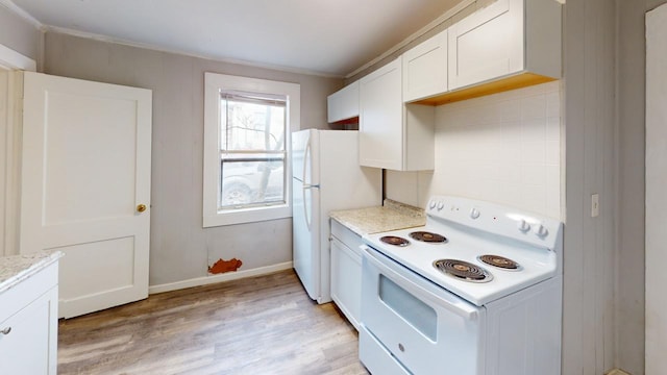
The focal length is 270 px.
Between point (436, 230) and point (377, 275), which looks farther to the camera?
point (436, 230)

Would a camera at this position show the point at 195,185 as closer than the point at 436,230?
No

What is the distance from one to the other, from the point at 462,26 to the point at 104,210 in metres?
2.96

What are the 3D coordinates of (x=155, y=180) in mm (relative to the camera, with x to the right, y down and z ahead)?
(-1697, -65, 2570)

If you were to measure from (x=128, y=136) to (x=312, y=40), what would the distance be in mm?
1812

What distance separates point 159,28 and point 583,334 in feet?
11.4

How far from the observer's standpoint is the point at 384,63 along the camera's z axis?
8.82 feet

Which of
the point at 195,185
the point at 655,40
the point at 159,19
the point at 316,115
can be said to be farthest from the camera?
the point at 316,115

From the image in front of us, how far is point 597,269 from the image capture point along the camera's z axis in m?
1.43

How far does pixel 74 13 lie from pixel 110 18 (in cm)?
22

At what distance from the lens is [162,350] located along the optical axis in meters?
1.87

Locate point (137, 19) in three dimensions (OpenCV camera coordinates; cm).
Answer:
(-149, -127, 204)

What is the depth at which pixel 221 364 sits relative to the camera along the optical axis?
175 centimetres

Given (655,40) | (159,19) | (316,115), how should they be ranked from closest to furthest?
1. (655,40)
2. (159,19)
3. (316,115)

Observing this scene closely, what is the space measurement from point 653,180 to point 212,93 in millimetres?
3285

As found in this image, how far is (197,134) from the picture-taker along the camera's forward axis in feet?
8.91

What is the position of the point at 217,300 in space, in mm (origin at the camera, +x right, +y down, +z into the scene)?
(-1091, 1062, 2527)

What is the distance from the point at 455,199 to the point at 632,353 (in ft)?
3.96

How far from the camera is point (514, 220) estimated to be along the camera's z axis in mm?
1397

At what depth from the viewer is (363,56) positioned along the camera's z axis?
2.74 meters

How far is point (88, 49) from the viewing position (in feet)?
7.54

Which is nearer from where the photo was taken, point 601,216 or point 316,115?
point 601,216

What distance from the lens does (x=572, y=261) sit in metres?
1.31
